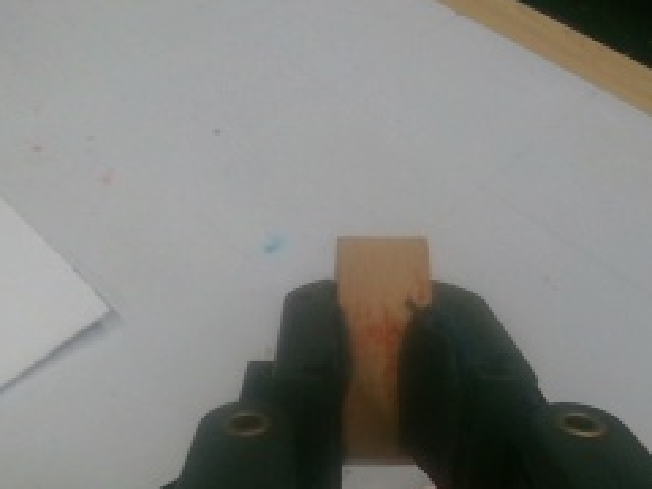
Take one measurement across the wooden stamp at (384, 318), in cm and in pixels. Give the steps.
True span: about 4.2 cm
Opposite edges: (384, 237), (384, 463)
Apparent span = 463 - 237 = 226 px
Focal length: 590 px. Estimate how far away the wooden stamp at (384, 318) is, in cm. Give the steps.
Depth = focal length * true span / apparent span = 590 * 4.2 / 226 = 11.0 cm
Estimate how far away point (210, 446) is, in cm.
6.9
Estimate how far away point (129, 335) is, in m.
0.247
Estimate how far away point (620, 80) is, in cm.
43.7
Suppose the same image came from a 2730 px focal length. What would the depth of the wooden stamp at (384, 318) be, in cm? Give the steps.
Depth = focal length * true span / apparent span = 2730 * 4.2 / 226 = 50.7 cm
